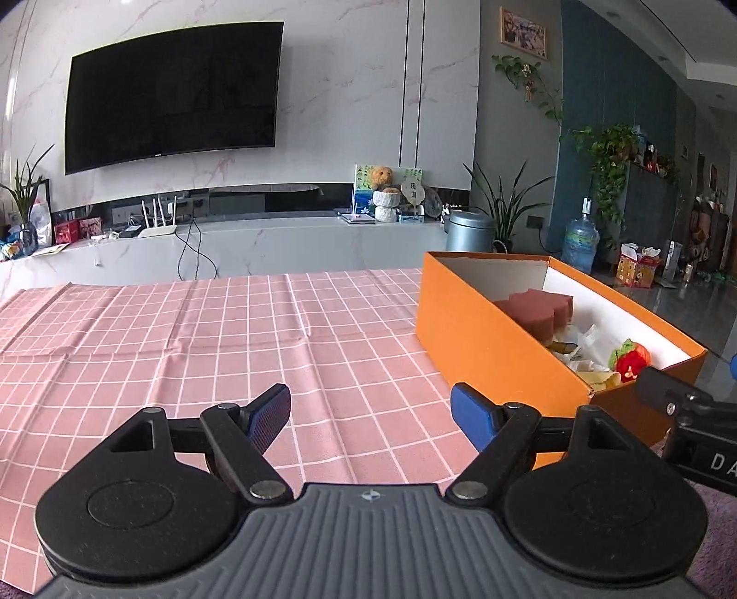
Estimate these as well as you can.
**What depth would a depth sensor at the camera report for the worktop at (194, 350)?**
38.5 cm

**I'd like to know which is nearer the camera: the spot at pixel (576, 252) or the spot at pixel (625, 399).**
the spot at pixel (625, 399)

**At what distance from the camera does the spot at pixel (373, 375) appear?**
36.8 cm

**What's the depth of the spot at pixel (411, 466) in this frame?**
25.5 cm

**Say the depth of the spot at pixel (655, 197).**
208.1 cm

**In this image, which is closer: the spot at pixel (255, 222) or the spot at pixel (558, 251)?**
the spot at pixel (255, 222)

